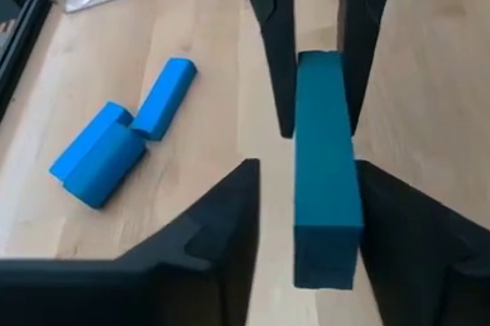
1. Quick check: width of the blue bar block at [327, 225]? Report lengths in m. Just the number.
0.013
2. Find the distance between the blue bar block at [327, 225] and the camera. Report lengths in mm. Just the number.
81
